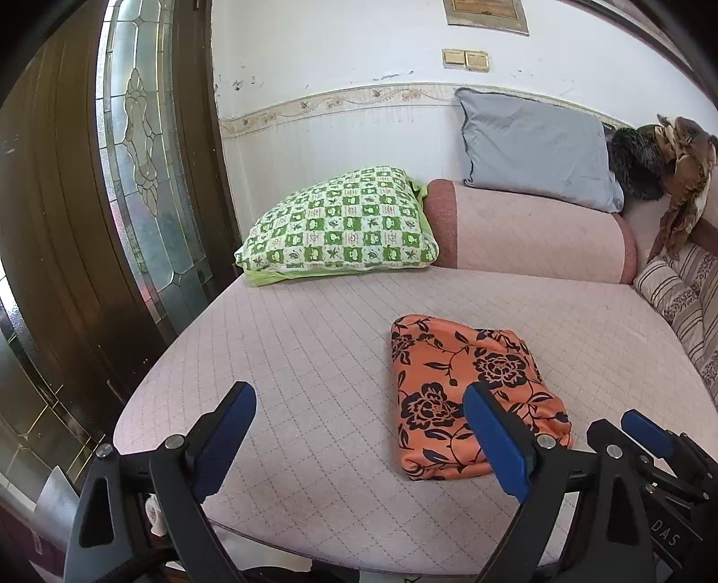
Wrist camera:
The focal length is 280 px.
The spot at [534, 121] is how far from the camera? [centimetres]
Approx. 62.5 cm.
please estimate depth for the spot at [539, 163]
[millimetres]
Approx. 674 mm.
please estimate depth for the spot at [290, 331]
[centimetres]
Approx. 55.2 cm.
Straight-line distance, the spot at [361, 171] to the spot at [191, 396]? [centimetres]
Approx. 80.6 cm.
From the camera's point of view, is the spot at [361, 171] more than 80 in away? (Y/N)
N.
